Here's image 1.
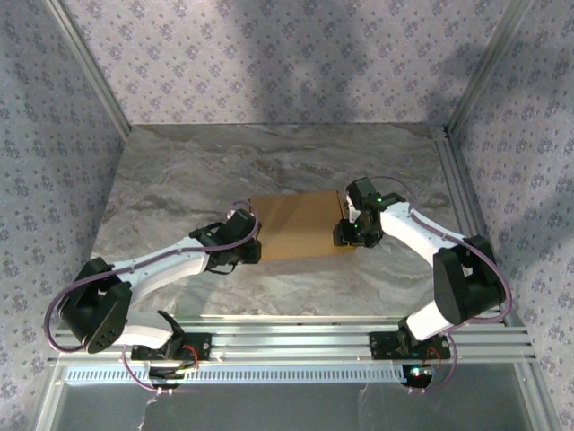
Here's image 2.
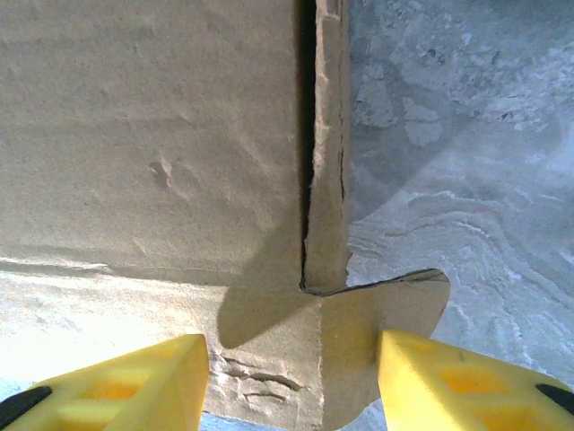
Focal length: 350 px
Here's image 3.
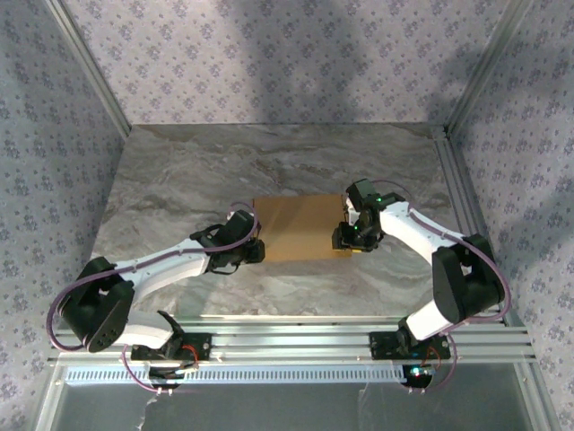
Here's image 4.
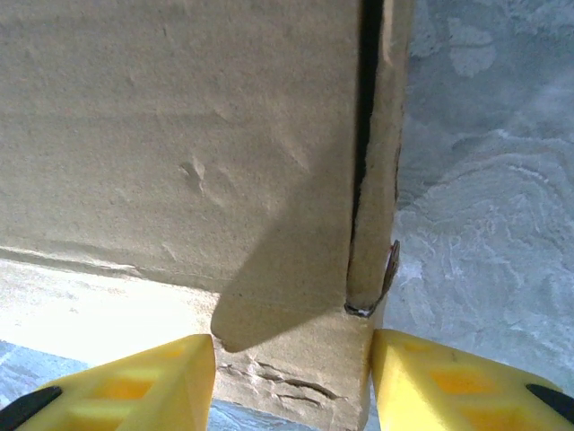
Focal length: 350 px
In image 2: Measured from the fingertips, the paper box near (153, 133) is 0.066 m away.
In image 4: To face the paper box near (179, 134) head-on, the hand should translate 0.024 m to the left and 0.056 m up.
